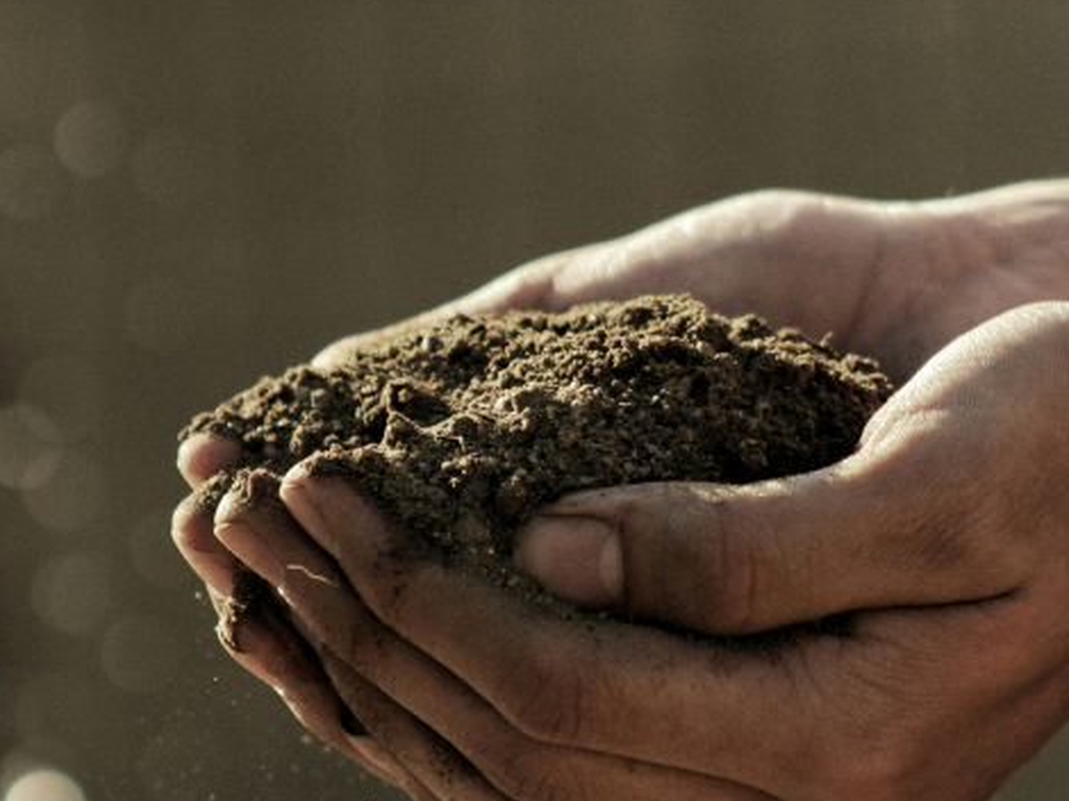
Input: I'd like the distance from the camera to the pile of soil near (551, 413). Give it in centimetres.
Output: Roughly 24.0 centimetres
